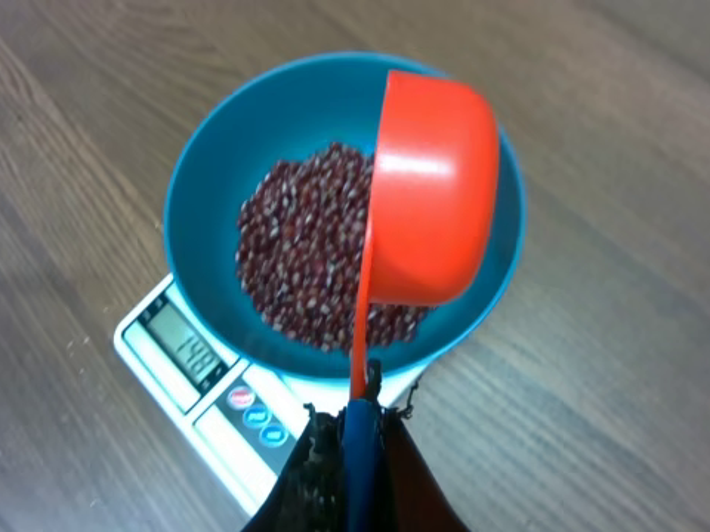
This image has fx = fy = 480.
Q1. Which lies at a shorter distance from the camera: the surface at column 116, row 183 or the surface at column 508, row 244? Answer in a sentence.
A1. That would be the surface at column 508, row 244.

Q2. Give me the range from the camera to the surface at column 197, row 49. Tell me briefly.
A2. Somewhere near 391 mm.

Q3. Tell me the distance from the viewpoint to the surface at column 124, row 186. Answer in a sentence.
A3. I'd estimate 353 mm.

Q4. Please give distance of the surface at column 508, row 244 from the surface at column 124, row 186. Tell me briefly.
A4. Somewhere around 276 mm.

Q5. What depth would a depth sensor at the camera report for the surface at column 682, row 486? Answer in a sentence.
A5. It's roughly 265 mm from the lens.

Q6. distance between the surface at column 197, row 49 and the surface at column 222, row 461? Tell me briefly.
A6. Just about 314 mm.

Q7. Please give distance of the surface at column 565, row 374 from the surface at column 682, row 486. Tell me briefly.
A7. Estimated: 86 mm.

